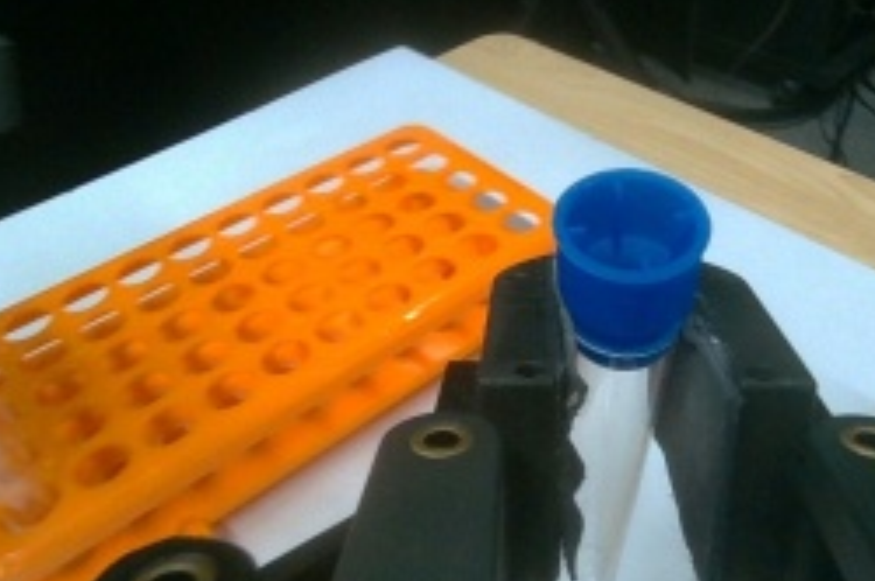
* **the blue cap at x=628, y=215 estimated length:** 1.9 cm.
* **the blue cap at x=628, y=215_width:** 1.2 cm.
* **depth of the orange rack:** 28.2 cm.
